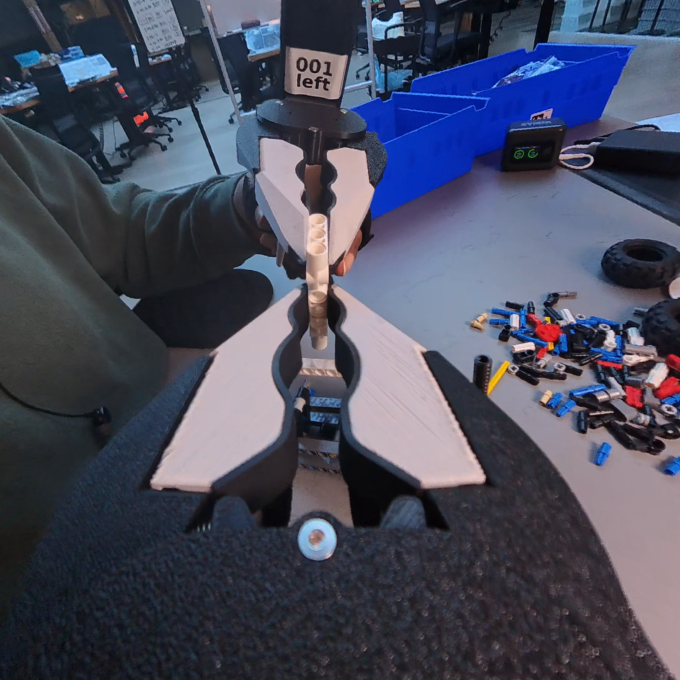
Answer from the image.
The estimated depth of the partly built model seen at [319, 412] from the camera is 26.7 centimetres.
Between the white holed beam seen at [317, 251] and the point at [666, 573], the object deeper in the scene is the point at [666, 573].
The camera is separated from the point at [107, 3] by 452.1 centimetres.
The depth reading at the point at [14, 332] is 19.9 centimetres.
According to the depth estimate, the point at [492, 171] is 54.0 centimetres from the camera.
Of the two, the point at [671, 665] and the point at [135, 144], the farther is the point at [135, 144].
